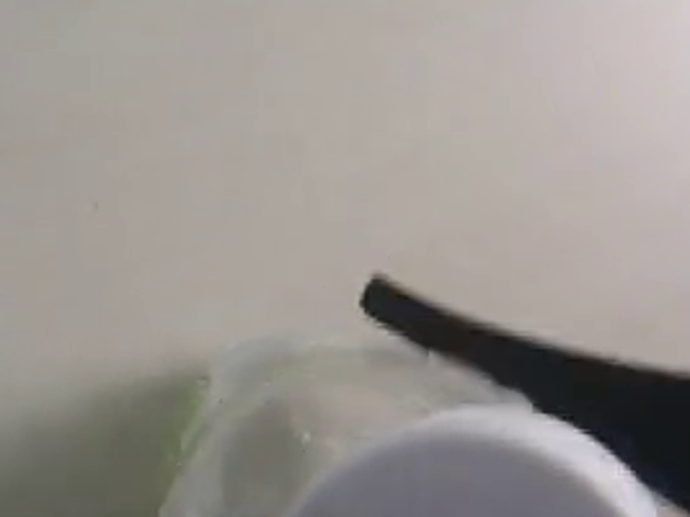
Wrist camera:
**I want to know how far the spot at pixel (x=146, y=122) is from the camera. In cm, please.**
33.9

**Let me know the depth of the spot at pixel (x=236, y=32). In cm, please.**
35.0

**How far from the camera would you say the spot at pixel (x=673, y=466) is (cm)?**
19.7

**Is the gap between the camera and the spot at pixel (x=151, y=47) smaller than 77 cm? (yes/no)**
Yes

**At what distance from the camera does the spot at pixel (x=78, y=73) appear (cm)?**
33.2

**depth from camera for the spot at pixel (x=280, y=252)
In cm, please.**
35.4

